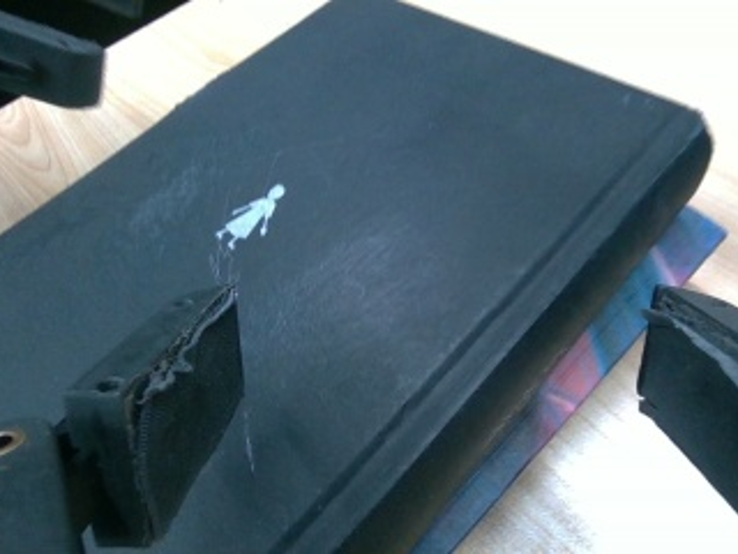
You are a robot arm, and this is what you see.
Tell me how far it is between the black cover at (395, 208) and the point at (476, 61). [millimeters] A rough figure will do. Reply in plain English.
Around 66 mm.
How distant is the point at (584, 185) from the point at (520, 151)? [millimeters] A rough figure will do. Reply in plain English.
Roughly 21 mm.
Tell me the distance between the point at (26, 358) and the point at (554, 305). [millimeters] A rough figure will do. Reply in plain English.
Looks like 142 mm.
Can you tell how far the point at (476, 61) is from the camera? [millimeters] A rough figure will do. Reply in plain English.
It's roughly 166 mm from the lens.
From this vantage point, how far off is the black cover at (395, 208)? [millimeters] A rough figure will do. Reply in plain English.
That's 141 mm.
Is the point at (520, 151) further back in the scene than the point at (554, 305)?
yes
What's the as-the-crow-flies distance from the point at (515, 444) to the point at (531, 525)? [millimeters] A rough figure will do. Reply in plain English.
The distance is about 31 mm.
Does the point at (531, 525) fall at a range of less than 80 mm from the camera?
no
